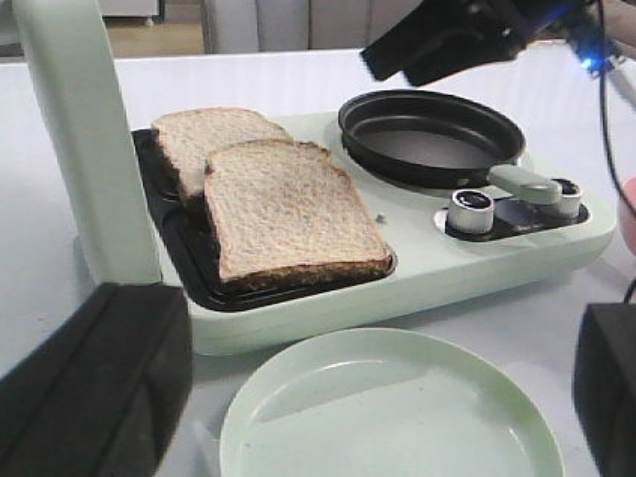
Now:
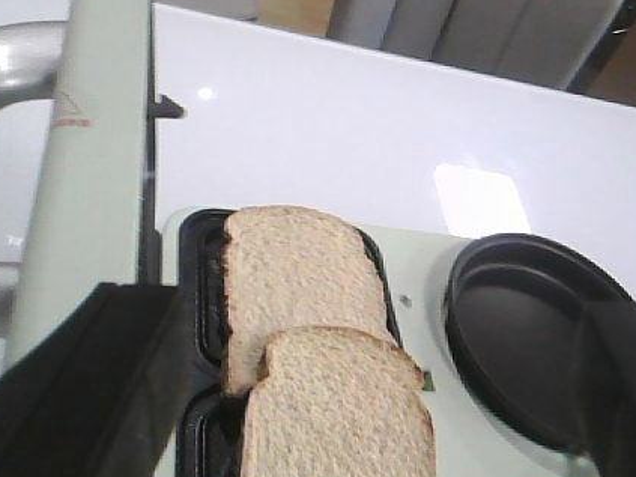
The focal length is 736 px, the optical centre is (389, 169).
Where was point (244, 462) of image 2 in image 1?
[214, 215]
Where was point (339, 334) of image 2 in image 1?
[258, 144]
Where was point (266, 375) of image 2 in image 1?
[212, 171]
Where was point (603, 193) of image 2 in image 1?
[462, 90]
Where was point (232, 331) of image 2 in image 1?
[179, 170]
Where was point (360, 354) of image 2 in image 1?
[278, 151]
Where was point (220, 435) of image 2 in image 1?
[194, 229]
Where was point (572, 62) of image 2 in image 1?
hidden
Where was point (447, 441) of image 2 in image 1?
[368, 199]
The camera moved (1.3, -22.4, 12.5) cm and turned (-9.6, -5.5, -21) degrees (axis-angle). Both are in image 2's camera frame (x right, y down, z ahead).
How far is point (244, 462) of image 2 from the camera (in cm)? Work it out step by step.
Match in image 1: (214, 215)
Lens distortion: small
With the camera's turn undone = (214, 215) rotated by (9.6, 5.5, 21) degrees = (302, 42)
Disparity in y = 42 - 462 = -420 px
Pixels from centre = 42 - 169 = -127 px
Depth = (focal length * move down - pixels from centre * move ahead) / disparity = (736 * (-22.4) - (-127) * 12.5) / (-420) = (-16486.4 - (-1587.5)) / (-420) = -14898.9 / (-420) = 35.5 cm
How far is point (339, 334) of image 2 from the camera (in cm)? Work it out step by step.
Match in image 1: (258, 144)
Lens distortion: small
With the camera's turn undone = (258, 144) rotated by (9.6, 5.5, 21) degrees = (367, -11)
Disparity in y = -11 - 334 = -345 px
Pixels from centre = -11 - 169 = -180 px
Depth = (focal length * move down - pixels from centre * move ahead) / disparity = (736 * (-22.4) - (-180) * 12.5) / (-345) = (-16486.4 - (-2250)) / (-345) = -14236.4 / (-345) = 41.3 cm
